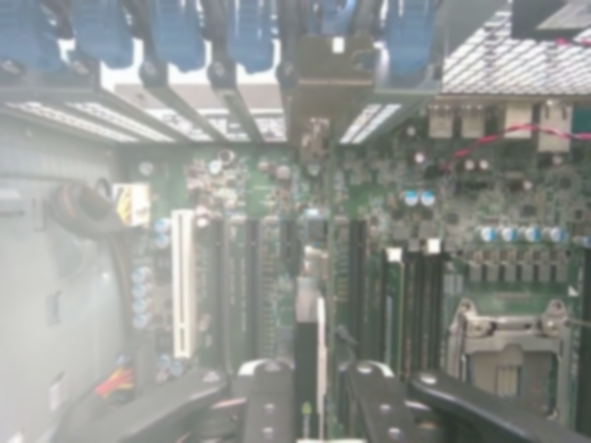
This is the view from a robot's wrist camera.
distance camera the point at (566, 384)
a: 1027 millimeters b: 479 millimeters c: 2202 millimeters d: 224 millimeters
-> d: 224 millimeters
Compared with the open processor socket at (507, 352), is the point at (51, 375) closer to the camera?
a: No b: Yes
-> b: Yes
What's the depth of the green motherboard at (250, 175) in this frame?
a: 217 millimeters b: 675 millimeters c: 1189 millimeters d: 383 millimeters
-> a: 217 millimeters
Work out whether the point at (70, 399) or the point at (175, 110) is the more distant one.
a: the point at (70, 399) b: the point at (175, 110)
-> a: the point at (70, 399)
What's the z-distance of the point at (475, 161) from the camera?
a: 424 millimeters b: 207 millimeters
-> b: 207 millimeters
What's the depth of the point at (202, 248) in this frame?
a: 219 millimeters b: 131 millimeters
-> a: 219 millimeters
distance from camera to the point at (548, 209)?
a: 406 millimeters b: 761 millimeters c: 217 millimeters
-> c: 217 millimeters
